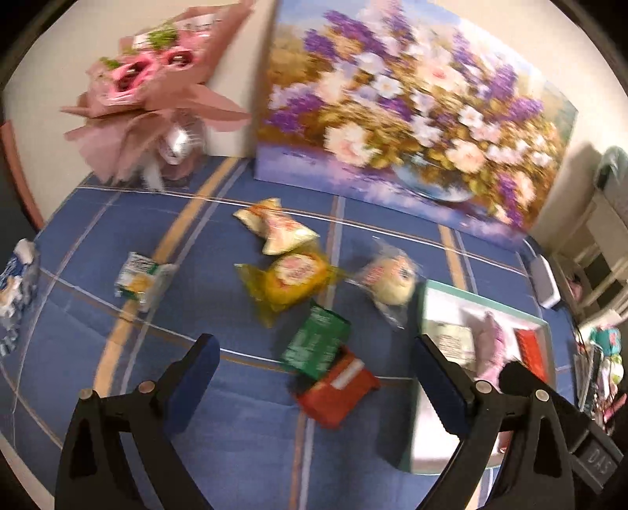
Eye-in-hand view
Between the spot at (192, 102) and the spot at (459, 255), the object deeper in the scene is the spot at (459, 255).
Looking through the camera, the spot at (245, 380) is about 21.3 cm away.
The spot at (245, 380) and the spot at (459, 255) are 38.3 cm apart.
